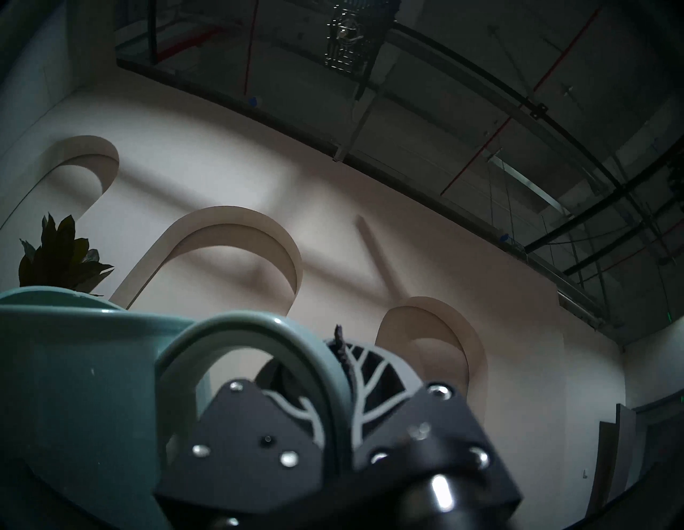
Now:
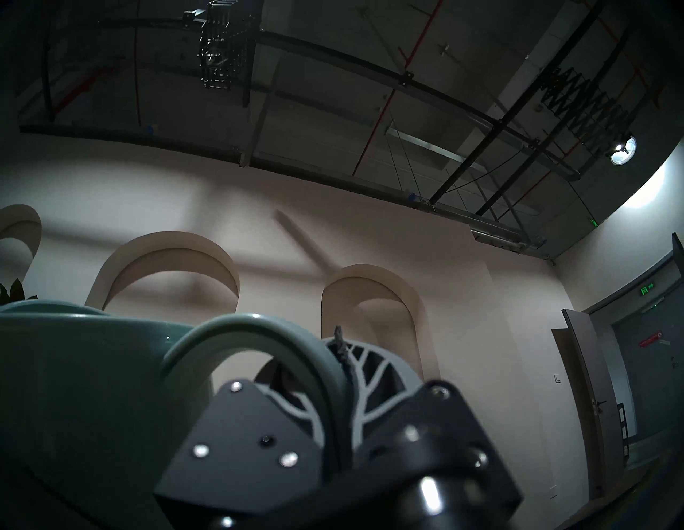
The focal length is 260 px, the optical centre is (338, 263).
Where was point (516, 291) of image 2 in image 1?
[581, 371]
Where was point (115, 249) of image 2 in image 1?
[188, 212]
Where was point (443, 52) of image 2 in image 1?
[567, 92]
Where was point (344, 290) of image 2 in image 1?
[404, 320]
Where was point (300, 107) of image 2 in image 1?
[405, 113]
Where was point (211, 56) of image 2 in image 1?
[344, 28]
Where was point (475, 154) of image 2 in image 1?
[589, 213]
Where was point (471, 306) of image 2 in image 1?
[535, 379]
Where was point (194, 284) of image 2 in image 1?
[257, 268]
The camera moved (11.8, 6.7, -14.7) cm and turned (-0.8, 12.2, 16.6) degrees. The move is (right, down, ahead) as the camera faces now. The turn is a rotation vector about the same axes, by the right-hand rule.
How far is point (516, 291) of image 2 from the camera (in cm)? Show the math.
Match in image 1: (581, 371)
Lens distortion: too large to triangulate
Depth by eye ≈ 284.4 cm
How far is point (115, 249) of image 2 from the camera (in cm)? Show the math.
Match in image 1: (188, 212)
Lens distortion: too large to triangulate
Depth by eye ≈ 133.9 cm
